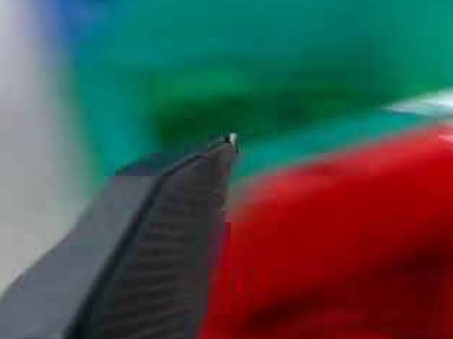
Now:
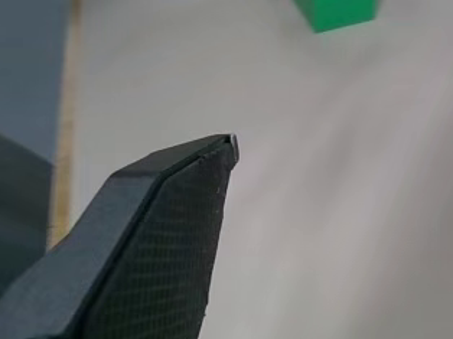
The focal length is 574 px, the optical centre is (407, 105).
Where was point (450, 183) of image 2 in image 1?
out of view
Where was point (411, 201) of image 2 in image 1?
out of view
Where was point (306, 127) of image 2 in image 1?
out of view
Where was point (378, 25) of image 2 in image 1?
out of view
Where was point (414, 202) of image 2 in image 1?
out of view
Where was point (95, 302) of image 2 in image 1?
on the gripper
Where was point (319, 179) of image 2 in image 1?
out of view
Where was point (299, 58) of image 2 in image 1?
out of view
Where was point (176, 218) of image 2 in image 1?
on the gripper
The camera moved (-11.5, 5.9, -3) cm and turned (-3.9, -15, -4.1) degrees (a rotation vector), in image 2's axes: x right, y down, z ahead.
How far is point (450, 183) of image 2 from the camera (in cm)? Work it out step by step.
In image 1: out of view, so can't triangulate
Depth ~ 21.8 cm
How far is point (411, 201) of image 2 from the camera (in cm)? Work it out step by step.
In image 1: out of view, so can't triangulate
Depth ~ 21.1 cm
